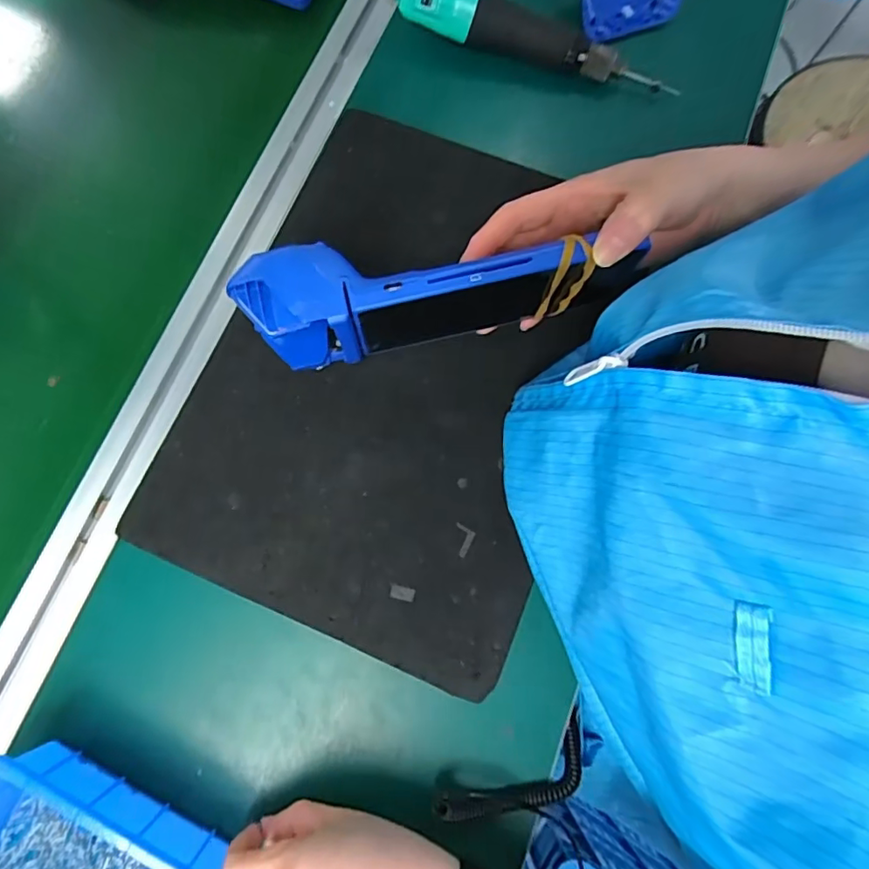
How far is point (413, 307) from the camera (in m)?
0.303
